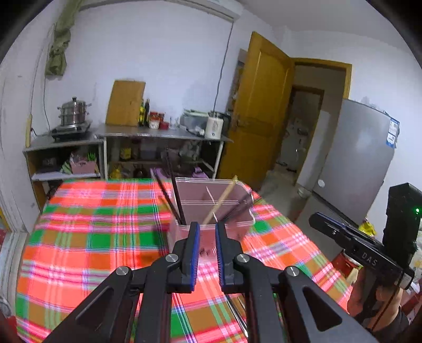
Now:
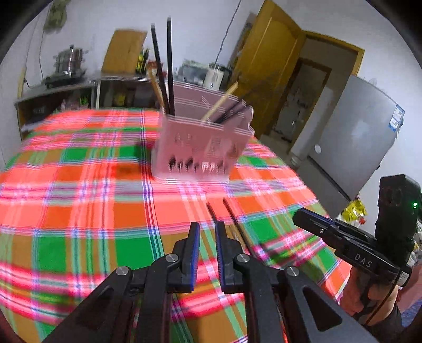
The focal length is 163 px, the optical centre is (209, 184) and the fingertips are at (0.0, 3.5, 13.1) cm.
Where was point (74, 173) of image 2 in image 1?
[104, 260]
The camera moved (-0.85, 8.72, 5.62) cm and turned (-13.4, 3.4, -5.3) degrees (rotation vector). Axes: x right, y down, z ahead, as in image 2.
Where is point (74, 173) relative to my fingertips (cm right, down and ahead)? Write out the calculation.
Same point in image 1: (104, 260)
Lens distortion: too large to triangulate
Depth ≈ 19.4 cm
Right of the camera ≈ -21.6 cm
Down from the camera ≈ -1.8 cm
From the fingertips = (right, down, depth) − fingertips = (-21.6, -1.8, 19.4) − (0.0, 3.5, 13.1) = (-21.6, -5.3, 6.3) cm
Between the fingers? no
